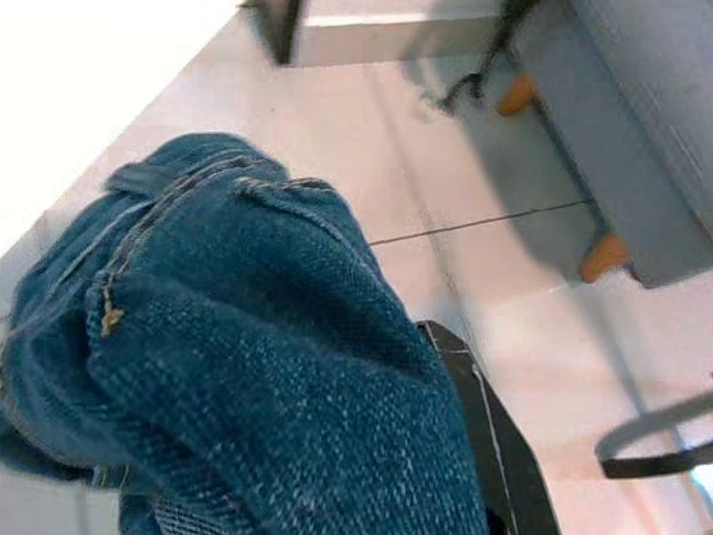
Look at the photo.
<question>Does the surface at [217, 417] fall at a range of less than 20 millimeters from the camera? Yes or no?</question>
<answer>No</answer>
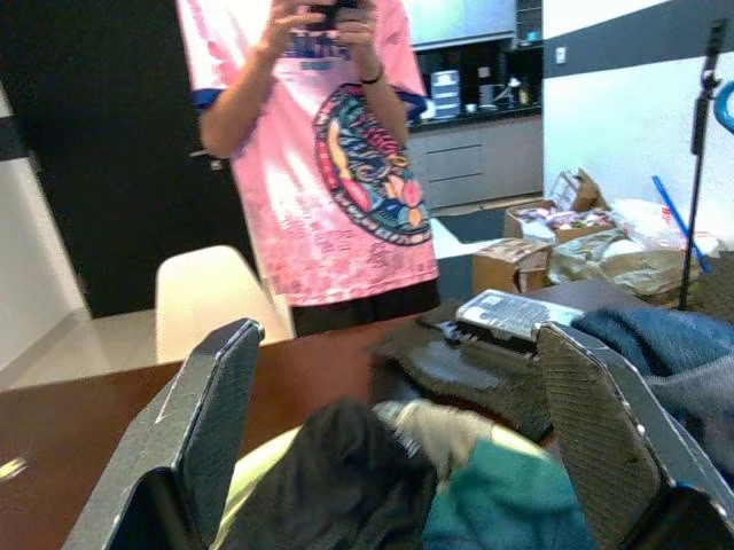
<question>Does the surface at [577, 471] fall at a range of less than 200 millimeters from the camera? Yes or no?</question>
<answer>Yes</answer>
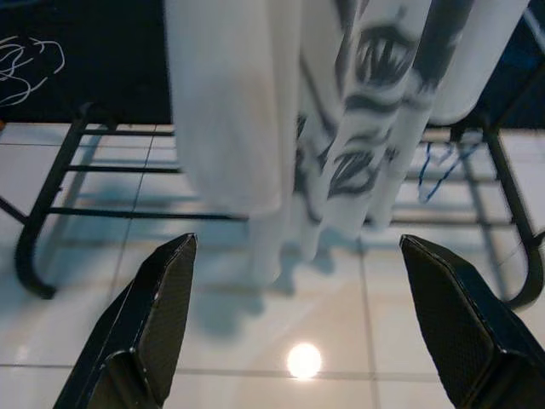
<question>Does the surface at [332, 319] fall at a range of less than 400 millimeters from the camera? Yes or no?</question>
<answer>No</answer>
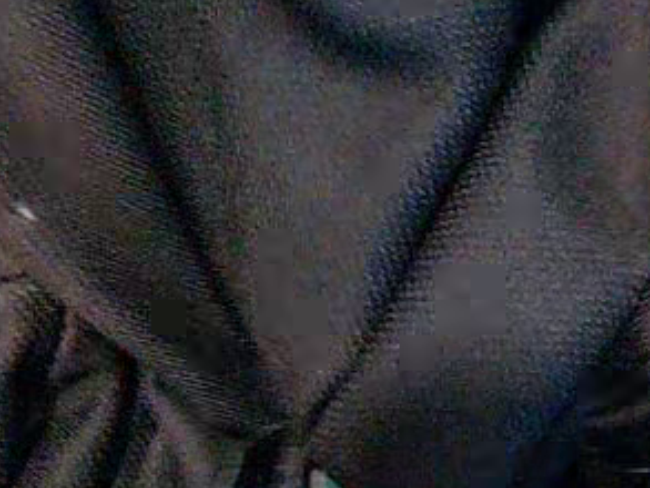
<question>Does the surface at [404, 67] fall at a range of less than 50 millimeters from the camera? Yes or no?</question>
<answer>No</answer>
